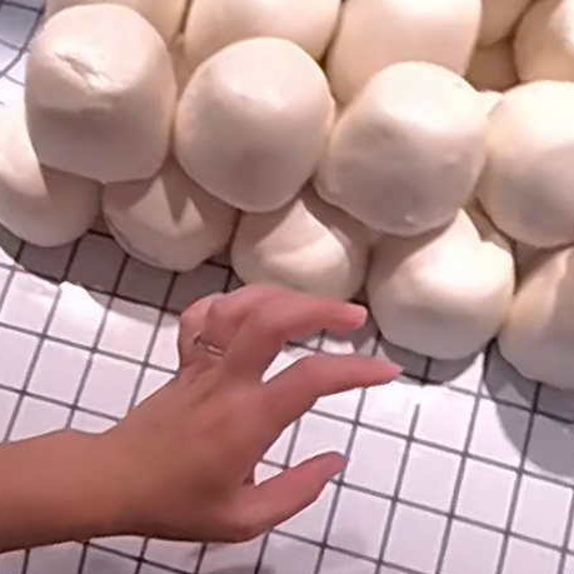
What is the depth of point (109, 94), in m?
0.471
